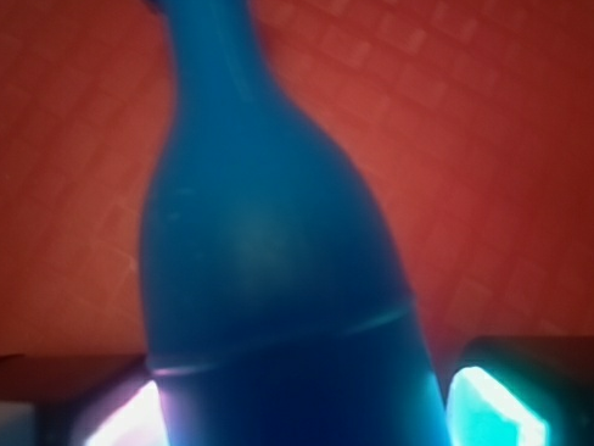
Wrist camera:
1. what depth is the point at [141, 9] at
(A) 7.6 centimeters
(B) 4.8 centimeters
(A) 7.6 centimeters
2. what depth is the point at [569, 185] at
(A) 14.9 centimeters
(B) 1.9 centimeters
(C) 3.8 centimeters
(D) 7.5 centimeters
(D) 7.5 centimeters
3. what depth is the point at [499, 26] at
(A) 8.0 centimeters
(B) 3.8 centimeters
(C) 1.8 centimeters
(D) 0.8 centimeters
(A) 8.0 centimeters
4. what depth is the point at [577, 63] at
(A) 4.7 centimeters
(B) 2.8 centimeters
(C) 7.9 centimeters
(C) 7.9 centimeters
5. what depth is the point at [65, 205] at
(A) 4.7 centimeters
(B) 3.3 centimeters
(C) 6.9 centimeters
(C) 6.9 centimeters
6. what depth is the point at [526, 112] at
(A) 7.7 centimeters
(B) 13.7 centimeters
(A) 7.7 centimeters
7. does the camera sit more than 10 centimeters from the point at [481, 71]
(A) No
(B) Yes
(A) No
